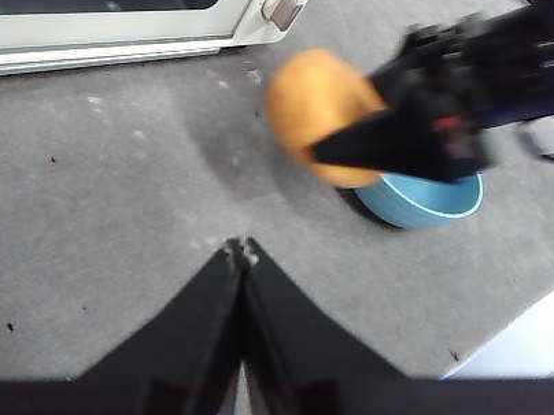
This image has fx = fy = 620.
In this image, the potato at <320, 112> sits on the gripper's right.
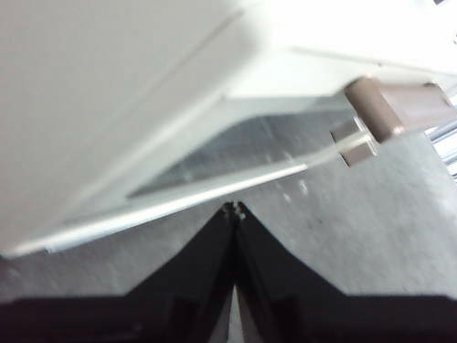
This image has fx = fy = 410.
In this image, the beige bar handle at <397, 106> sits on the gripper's right.
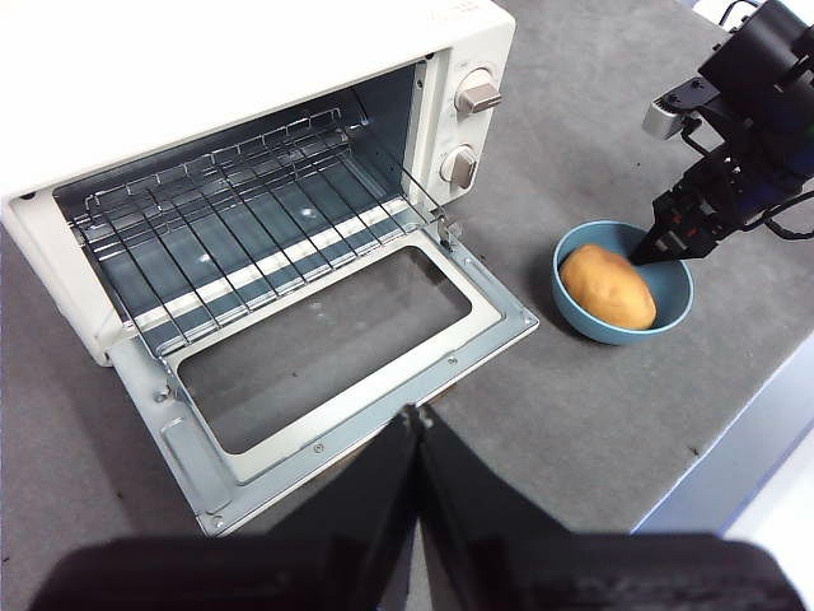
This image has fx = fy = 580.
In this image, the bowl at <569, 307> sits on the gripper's right.
